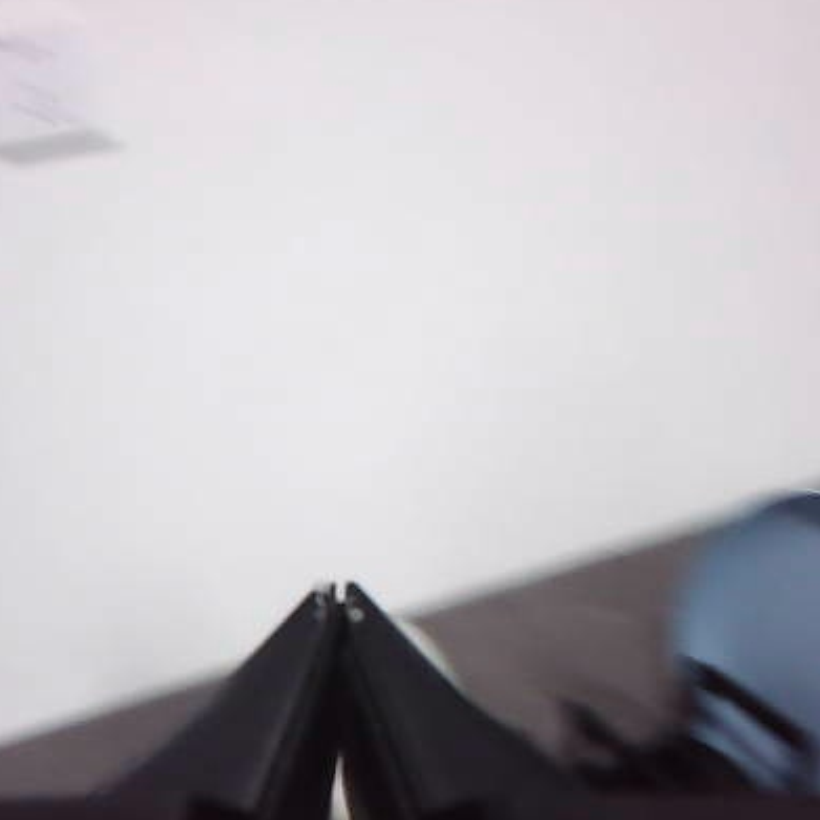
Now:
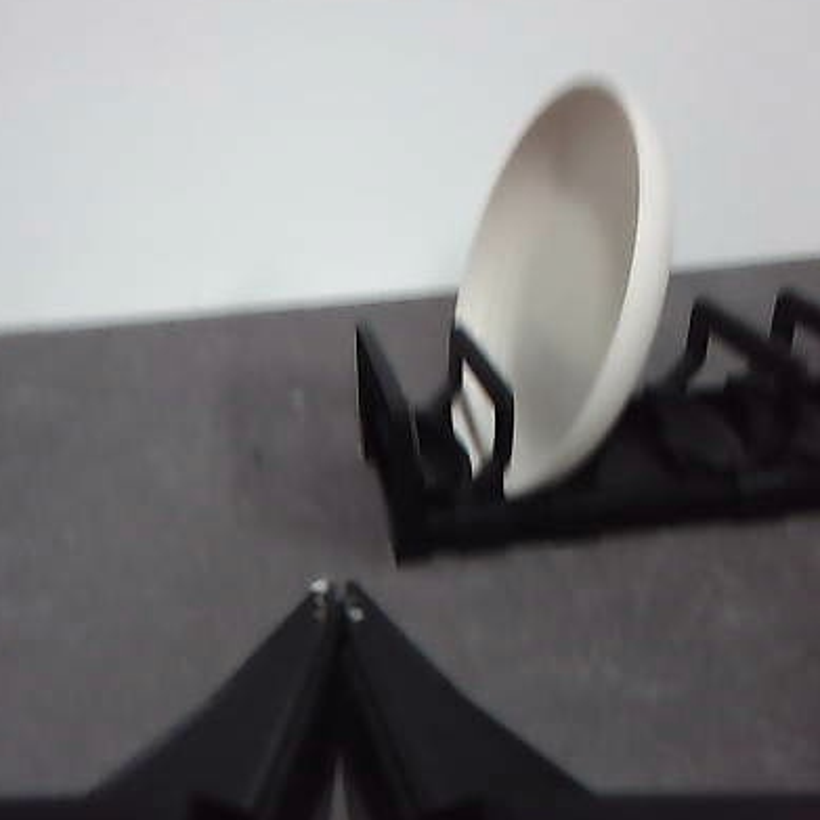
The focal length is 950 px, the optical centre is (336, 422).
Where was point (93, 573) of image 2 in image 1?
out of view
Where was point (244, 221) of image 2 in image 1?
[80, 632]
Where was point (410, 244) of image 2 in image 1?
[235, 615]
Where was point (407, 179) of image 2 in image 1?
[223, 564]
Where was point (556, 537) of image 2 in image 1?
out of view
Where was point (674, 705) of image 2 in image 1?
out of view
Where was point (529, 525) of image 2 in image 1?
out of view
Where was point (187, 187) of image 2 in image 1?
[22, 616]
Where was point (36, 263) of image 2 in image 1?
out of view
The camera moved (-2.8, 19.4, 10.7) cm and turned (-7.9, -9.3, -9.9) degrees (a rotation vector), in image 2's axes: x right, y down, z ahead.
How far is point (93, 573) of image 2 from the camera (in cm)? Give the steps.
Match in image 1: out of view, so can't triangulate
Depth by eye ≈ 44.1 cm
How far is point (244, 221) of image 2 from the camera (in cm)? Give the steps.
Match in image 1: (80, 632)
Lens distortion: small
Corrected for the turn = (80, 632) rotated by (7.9, 9.3, 9.9) degrees = (223, 462)
Parallax in y = 462 − 221 = 241 px
Pixels from centre = 462 − 422 = 40 px
Depth = (focal length × move down − pixels from centre × move ahead) ÷ parallax = (950 × 19.4 − 40 × 10.7) ÷ 241 = (18430 − 428) ÷ 241 = 18002 ÷ 241 = 74.7 cm
